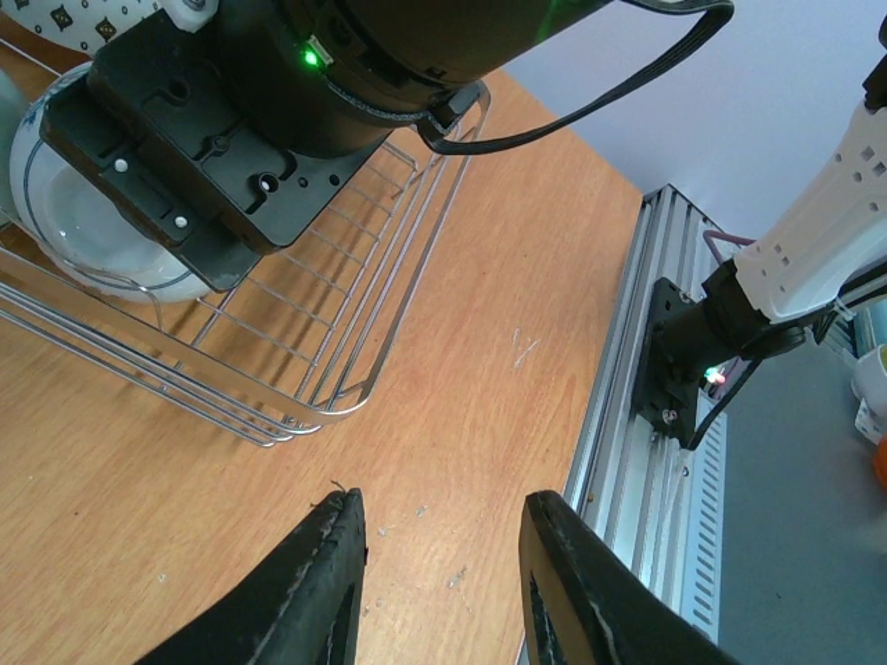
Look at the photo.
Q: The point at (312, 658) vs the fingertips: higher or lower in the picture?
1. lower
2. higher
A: 1.
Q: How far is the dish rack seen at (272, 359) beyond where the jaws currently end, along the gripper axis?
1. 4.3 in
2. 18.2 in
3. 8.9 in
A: 3.
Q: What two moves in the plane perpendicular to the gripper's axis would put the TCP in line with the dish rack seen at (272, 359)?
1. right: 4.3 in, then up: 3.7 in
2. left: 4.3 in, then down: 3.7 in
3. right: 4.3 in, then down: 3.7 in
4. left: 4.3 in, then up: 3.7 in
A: 2.
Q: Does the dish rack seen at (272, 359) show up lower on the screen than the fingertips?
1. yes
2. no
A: 2.
